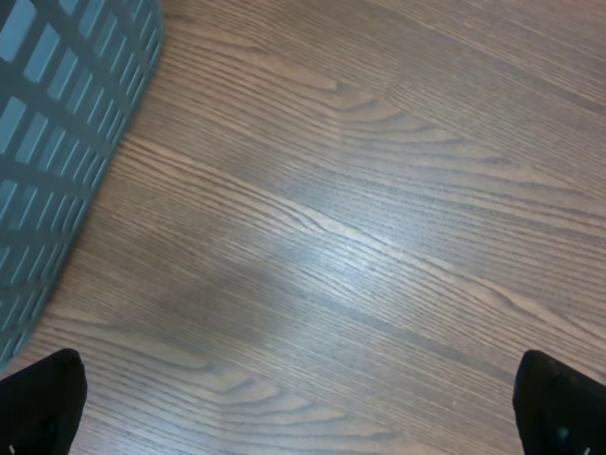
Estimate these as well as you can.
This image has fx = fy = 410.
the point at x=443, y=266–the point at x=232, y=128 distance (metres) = 0.23
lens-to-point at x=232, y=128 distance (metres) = 0.37
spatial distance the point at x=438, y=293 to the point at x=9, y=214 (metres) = 0.34
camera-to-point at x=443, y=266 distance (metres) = 0.39
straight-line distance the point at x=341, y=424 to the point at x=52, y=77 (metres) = 0.34
